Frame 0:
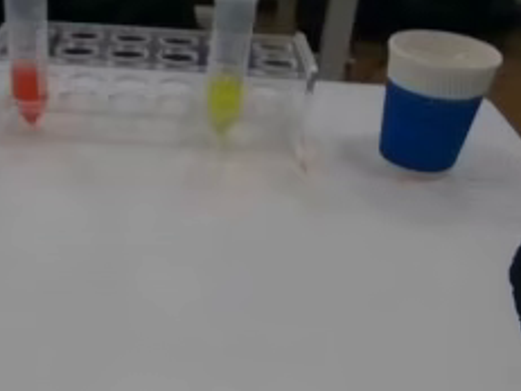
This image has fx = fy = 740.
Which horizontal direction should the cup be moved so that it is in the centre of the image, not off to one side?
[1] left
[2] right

[1] left

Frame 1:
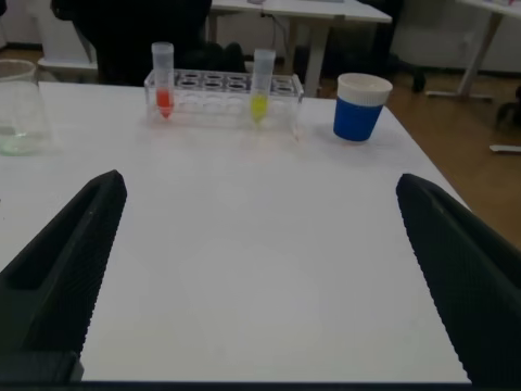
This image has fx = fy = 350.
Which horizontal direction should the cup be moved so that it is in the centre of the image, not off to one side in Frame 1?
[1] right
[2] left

[2] left

